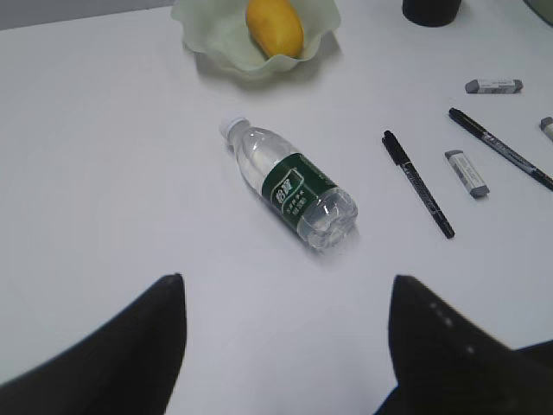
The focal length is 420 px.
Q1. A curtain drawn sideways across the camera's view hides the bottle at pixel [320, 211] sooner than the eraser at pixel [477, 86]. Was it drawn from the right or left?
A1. left

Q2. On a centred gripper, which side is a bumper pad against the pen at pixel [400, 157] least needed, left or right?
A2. left

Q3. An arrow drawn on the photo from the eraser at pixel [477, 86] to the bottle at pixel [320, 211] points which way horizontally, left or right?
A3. left

